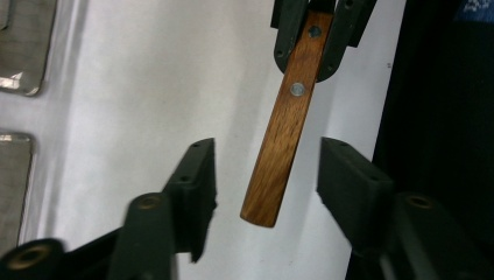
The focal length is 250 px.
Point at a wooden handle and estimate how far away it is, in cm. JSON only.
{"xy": [283, 131], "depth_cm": 10.7}
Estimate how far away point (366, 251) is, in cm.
7.3
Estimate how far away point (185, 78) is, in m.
0.175
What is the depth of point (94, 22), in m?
0.185
